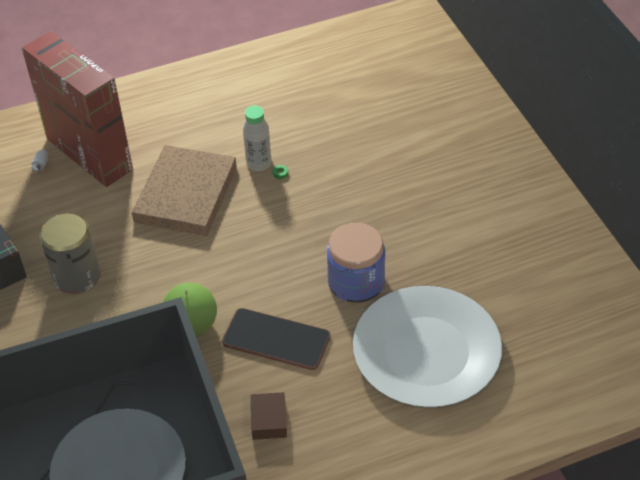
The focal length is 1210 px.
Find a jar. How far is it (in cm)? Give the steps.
Location: (356, 262)
Endpoints: (356, 223), (356, 302)
Size in pixels = 302 - 223 = 79 px
True size ≈ 11.9 cm
Distance = focal length · true size / size in pixels = 1210 · 11.9 / 79 = 182.3 cm
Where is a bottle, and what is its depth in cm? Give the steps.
Location: (256, 139)
Endpoints: (244, 139), (269, 137)
Size in pixels = √((269 - 244)² + (139 - 137)²) = 25 px
True size ≈ 4.1 cm
Distance = focal length · true size / size in pixels = 1210 · 4.1 / 25 = 198.4 cm
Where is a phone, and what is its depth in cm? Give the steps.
Location: (276, 338)
Endpoints: (228, 326), (324, 351)
Size in pixels = √((324 - 228)² + (351 - 326)²) = 99 px
True size ≈ 14.9 cm
Distance = focal length · true size / size in pixels = 1210 · 14.9 / 99 = 182.1 cm
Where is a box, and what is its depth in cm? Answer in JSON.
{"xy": [184, 190], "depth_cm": 195.9}
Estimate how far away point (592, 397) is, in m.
1.711
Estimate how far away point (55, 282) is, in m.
1.850
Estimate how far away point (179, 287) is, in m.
1.771
